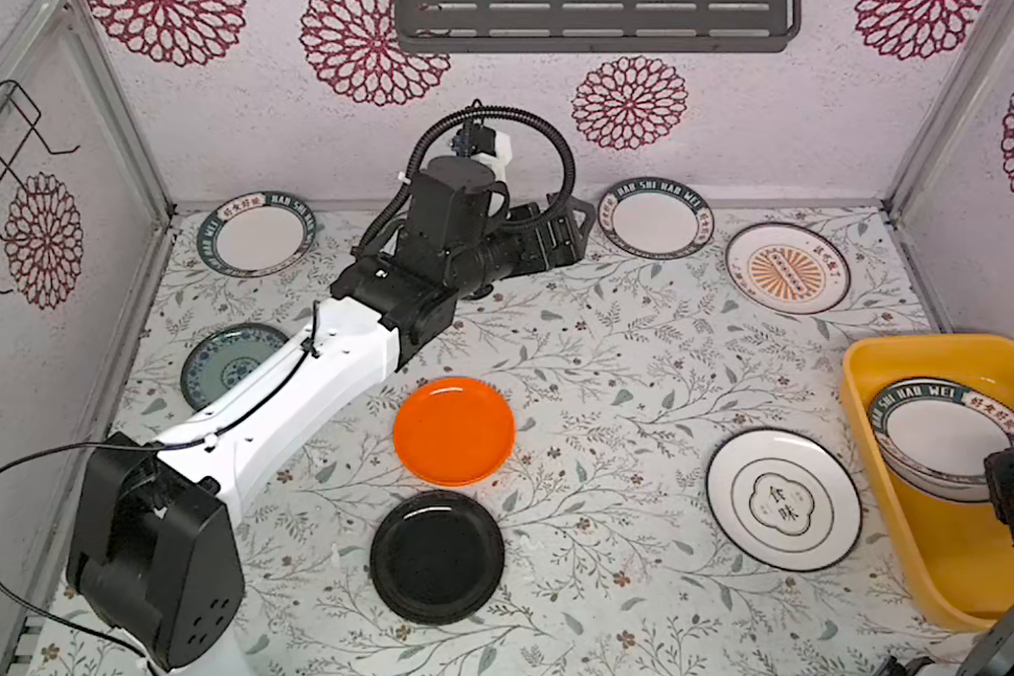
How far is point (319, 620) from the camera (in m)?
0.846
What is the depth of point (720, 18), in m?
0.953
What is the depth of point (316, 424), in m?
0.492
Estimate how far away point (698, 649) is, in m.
0.823
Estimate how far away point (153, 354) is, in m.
1.067
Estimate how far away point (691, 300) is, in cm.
113.5
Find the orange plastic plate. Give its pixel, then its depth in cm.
(451, 431), 98.9 cm
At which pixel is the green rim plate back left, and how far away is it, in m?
(245, 235), 1.206 m
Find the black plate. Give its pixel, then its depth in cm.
(437, 557), 87.6 cm
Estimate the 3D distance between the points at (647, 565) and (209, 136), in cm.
86.2
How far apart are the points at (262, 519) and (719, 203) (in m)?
0.824
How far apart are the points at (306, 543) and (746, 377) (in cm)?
60.0
